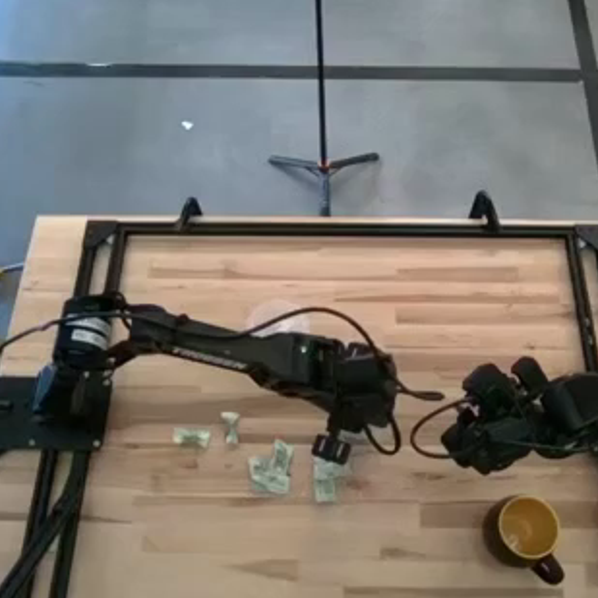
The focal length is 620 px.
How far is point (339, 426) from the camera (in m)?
0.909
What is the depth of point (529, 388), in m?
0.907
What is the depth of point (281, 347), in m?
0.759
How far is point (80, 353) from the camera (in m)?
0.697
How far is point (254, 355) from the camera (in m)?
0.742
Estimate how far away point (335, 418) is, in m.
0.913
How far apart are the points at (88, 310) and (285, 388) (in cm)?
24.7
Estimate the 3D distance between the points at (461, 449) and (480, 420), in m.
0.055
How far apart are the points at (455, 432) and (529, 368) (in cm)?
14.7
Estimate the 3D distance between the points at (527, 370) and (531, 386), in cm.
2.4
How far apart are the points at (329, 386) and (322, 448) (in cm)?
15.7
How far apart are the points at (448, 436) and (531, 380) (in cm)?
15.2
